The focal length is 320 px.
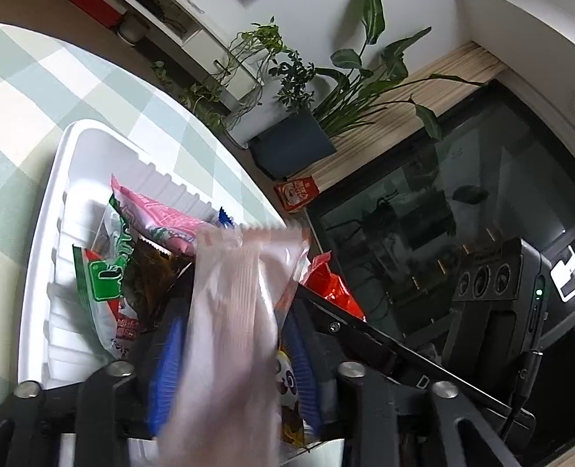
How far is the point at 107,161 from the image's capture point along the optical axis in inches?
6.99

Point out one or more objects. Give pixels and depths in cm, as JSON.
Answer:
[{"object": "tray", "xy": [58, 218], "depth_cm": 11.5}, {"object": "pale pink translucent packet", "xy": [234, 352], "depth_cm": 10.1}]

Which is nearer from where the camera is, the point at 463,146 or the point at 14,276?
the point at 14,276

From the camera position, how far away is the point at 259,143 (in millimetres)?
2463

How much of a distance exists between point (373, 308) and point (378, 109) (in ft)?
5.73

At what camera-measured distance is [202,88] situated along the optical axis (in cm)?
184.4

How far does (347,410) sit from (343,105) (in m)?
2.60

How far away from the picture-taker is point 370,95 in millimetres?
2321

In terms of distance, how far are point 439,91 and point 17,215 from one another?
10.595 ft

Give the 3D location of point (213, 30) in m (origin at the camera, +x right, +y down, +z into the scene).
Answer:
(-0.387, -1.182, 1.545)

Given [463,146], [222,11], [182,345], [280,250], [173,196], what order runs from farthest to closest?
[463,146] > [222,11] > [173,196] > [280,250] > [182,345]

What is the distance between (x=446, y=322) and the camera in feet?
6.96

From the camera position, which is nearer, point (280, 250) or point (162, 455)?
point (162, 455)

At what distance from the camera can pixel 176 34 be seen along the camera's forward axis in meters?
1.51

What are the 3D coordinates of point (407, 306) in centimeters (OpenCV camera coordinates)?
(107.5, 63.2, 263.8)

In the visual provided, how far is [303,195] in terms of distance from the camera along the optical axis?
8.305 feet

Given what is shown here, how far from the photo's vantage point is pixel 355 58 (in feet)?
5.78

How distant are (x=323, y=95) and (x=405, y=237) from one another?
4.751ft
